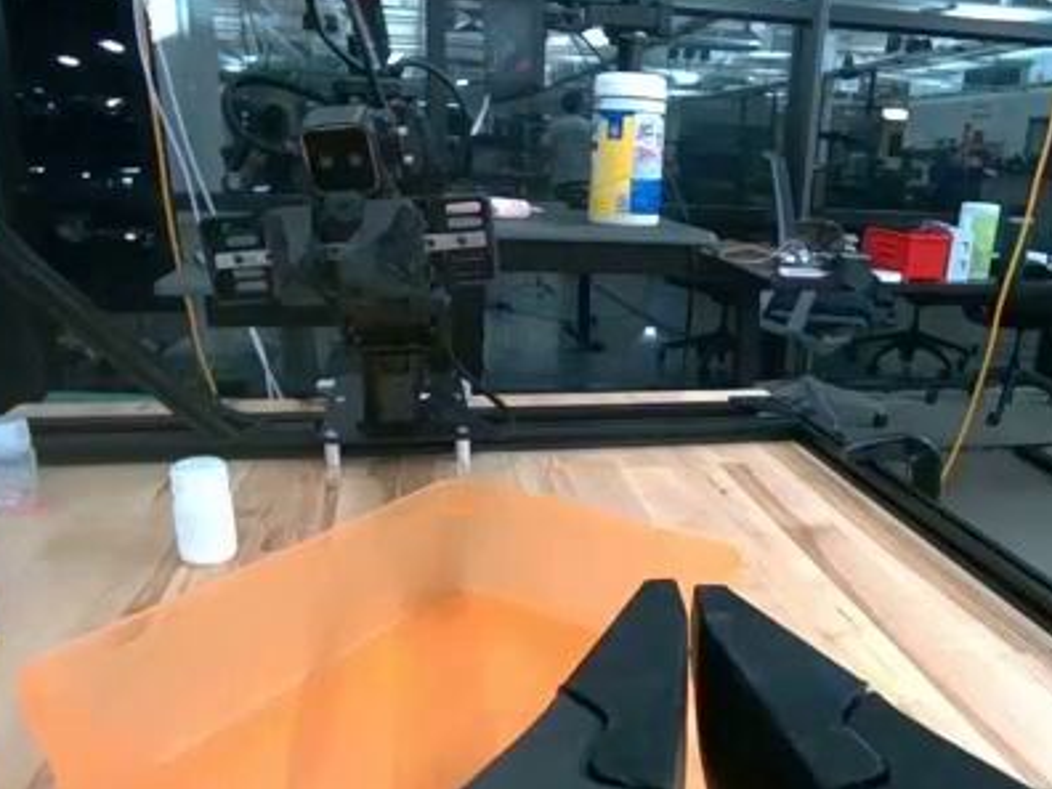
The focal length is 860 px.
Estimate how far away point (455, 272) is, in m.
0.555
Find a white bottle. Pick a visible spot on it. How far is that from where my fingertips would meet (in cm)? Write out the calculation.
Where the fingertips would meet: pixel (698, 614), depth ≈ 10.9 cm
White bottle: pixel (203, 495), depth ≈ 51.5 cm
Ahead = object depth − fingertip depth = 51.5 − 10.9 = 40.6 cm
Right of the fingertips ≈ -25.8 cm
Down from the fingertips ≈ -0.2 cm
Total distance = √(ahead² + right² + down²) = √(40.6² + (-25.8)² + (-0.2)²) = 48.1 cm
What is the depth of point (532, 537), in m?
0.475
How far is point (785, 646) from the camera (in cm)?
8.5
